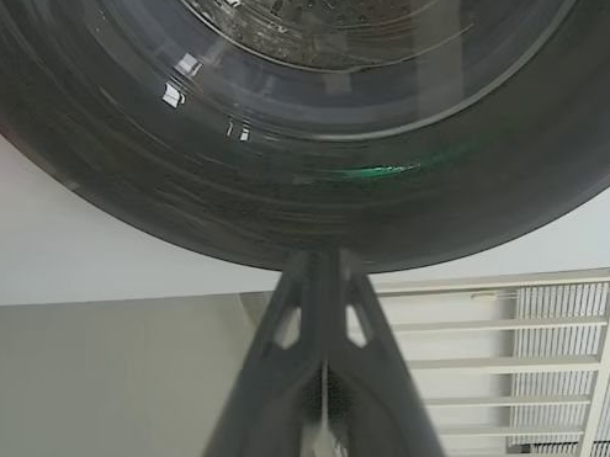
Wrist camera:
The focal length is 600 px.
### please estimate depth for the white railing at (494, 355)
Answer in centimetres. Roughly is fine.
193

### please estimate depth for the surface at (313, 191)
Answer in centimetres. Roughly is fine.
45

### please estimate depth for the surface at (582, 160)
Answer in centimetres. Roughly is fine.
38

### please estimate depth for the surface at (467, 354)
Answer in centimetres. Roughly is fine.
193

### please estimate depth for the surface at (396, 104)
Answer in centimetres. Roughly is fine.
43

### please estimate depth for the surface at (38, 70)
Answer in centimetres. Roughly is fine.
38

### Let me know the depth of the surface at (254, 267). Answer in centimetres. Roughly is fine.
46

